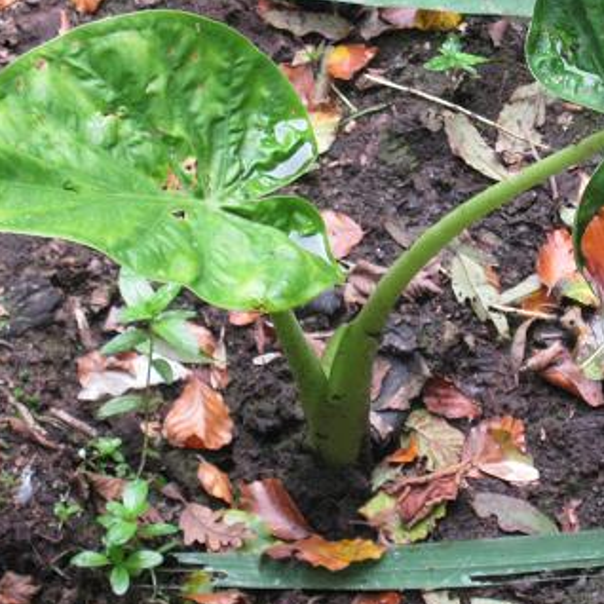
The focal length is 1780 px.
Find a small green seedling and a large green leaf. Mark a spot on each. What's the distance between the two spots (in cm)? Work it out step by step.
Small green seedling: at (151, 337), depth ≈ 101.8 cm
Large green leaf: at (133, 145), depth ≈ 92.5 cm
Gap in the image plane ≈ 10.3 cm
Depth gap = 101.8 − 92.5 = 9.3 cm
Total distance = √(gap in the image plane² + depth gap²) = √(10.3² + 9.3²) = 13.9 cm
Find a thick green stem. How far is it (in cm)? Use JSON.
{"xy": [396, 282], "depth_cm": 93.4}
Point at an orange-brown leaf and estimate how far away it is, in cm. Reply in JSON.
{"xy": [327, 551], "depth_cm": 103.3}
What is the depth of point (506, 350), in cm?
114.2
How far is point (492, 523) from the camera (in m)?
1.072
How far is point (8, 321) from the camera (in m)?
1.101
